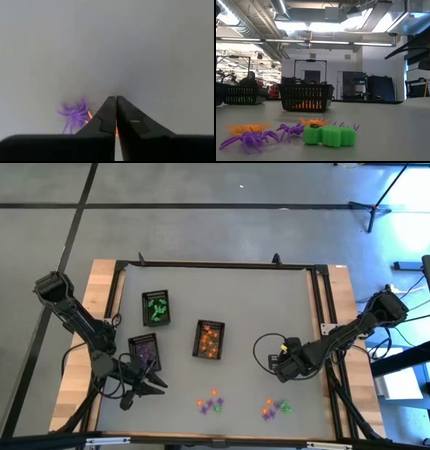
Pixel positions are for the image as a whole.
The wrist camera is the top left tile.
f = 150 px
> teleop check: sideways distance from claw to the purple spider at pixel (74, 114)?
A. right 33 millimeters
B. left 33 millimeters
B. left 33 millimeters
